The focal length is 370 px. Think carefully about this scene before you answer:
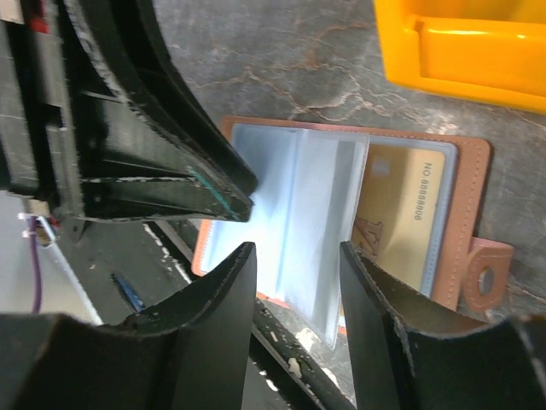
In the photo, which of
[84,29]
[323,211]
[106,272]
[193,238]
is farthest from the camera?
[106,272]

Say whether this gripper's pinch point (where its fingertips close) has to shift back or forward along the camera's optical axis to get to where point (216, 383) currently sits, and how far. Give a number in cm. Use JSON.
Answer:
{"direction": "back", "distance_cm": 7.2}

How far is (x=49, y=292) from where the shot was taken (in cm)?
42.0

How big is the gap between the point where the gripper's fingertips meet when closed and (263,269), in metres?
0.07

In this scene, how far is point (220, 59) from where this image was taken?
24.4cm

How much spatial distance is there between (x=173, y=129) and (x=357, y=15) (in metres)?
0.11

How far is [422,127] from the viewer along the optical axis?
0.16 meters

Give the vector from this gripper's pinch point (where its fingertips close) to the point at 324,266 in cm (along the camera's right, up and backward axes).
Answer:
(1.3, -1.0, -1.7)

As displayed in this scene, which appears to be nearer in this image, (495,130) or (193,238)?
(495,130)

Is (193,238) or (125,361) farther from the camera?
(193,238)

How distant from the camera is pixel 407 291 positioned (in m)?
0.09

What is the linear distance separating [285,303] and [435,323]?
141 mm

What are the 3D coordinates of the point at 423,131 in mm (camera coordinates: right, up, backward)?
(68, 33, -162)

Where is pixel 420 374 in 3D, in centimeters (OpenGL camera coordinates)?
(2.1, -2.4, -5.1)

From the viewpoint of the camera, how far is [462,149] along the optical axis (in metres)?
0.15

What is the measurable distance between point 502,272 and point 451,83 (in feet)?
0.26

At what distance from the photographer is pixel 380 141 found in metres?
0.17

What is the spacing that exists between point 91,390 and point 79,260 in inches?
14.51

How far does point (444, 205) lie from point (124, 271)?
0.877 feet

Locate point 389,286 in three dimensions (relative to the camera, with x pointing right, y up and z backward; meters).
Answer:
(0.030, -0.021, -0.093)

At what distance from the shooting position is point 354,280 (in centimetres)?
10.3

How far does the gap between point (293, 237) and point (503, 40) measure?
124mm

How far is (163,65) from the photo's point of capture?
0.18m

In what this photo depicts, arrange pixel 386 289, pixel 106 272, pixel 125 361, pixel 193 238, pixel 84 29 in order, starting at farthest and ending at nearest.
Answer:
1. pixel 106 272
2. pixel 193 238
3. pixel 84 29
4. pixel 386 289
5. pixel 125 361

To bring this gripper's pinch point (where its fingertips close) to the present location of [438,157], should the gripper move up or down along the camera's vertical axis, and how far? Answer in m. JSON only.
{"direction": "up", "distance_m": 0.038}

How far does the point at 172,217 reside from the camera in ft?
0.63

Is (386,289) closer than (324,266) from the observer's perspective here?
Yes
